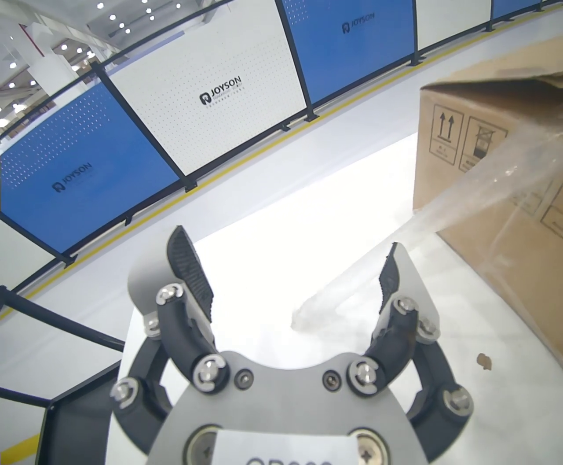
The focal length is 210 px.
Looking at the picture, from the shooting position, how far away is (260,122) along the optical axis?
2040 mm

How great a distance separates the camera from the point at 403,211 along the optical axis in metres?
0.30

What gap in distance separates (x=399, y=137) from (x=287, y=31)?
132.1 centimetres

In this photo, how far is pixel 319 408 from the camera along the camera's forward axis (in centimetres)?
4.8

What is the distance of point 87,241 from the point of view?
192.8 centimetres

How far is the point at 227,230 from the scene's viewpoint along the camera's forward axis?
0.42 meters

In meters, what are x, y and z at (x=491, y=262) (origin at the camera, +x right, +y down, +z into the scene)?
(0.193, 0.028, 0.187)

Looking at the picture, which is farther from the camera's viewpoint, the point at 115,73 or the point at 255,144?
the point at 255,144

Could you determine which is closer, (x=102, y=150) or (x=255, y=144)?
(x=102, y=150)

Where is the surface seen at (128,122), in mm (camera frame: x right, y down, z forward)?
(-1249, -868, 1581)

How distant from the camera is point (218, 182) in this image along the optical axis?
6.448ft

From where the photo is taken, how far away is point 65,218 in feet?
5.56

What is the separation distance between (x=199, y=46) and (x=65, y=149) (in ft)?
4.24

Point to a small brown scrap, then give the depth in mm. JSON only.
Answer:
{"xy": [483, 362], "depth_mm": 165}

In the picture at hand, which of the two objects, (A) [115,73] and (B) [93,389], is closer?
(B) [93,389]

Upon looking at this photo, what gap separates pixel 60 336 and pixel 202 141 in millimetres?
1819

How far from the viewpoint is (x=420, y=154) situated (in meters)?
0.22

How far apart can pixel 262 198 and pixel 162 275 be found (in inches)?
59.95
